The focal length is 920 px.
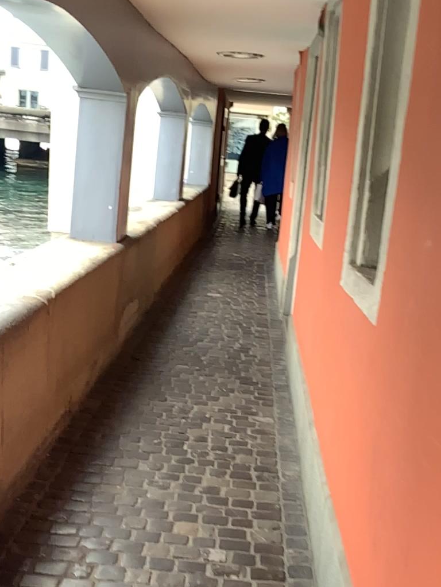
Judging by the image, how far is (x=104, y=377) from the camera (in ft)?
16.1

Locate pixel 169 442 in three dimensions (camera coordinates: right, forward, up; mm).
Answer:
(-228, 4010, -657)

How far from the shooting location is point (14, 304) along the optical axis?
3.48 metres

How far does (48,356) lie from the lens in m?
3.88

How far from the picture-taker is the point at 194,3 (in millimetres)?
4763

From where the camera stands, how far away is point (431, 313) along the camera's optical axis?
1.66 metres

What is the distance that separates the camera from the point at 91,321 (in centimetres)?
471

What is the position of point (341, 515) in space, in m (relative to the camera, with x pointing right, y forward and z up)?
(0.31, 2.33, -0.57)

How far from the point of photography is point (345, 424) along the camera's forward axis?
250 centimetres

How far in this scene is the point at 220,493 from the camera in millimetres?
3484

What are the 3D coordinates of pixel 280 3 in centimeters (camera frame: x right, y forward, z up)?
(30, 476, 145)

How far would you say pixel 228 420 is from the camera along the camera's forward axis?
4376 millimetres
